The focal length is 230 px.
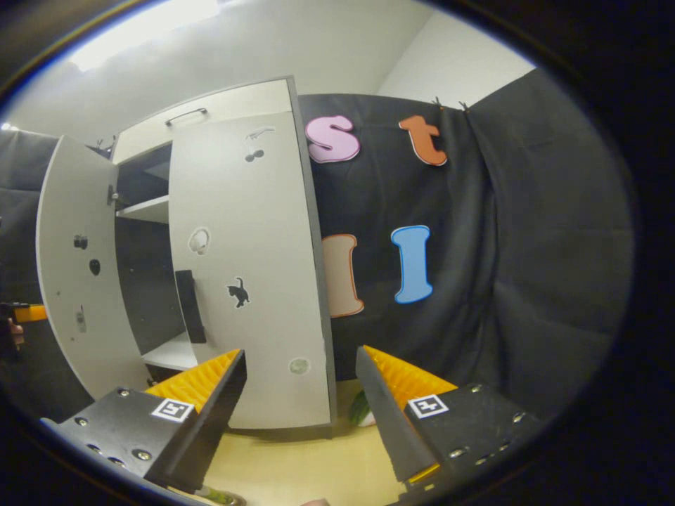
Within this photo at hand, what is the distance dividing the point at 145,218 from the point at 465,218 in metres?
1.094

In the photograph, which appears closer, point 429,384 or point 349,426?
point 429,384

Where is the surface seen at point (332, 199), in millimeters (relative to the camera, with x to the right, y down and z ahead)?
(-11, -203, 745)

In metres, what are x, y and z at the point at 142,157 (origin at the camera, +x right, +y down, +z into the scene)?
(-0.476, -0.290, 0.361)

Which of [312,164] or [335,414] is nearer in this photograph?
[335,414]

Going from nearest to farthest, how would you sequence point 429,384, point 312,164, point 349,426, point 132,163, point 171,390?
point 171,390
point 429,384
point 132,163
point 349,426
point 312,164

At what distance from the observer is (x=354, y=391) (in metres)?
0.708

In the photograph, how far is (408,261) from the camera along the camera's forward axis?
78.9cm

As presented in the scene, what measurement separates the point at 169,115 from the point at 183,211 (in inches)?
13.45

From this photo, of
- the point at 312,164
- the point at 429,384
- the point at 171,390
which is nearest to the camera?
the point at 171,390

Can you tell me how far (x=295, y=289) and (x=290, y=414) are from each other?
0.343 m

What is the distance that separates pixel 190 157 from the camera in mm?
348

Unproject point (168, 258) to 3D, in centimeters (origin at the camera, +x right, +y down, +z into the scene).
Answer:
(-55.6, 1.7, 59.8)

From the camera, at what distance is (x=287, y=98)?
382mm

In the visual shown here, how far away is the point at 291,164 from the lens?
1.227ft

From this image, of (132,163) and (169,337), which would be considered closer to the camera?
(132,163)

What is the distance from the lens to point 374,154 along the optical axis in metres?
0.754

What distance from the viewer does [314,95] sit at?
73.5 centimetres

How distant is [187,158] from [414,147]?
78.7 centimetres

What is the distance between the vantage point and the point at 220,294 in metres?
0.355

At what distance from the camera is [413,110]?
2.556ft

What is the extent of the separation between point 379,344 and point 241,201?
2.450ft

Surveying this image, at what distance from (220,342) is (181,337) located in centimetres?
38.3
